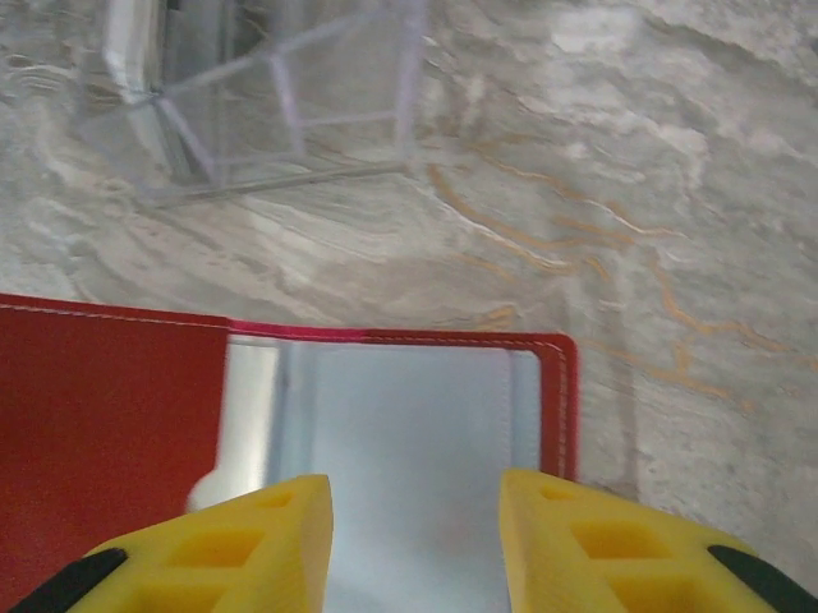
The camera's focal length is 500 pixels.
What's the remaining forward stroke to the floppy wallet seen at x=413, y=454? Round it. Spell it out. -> Four centimetres
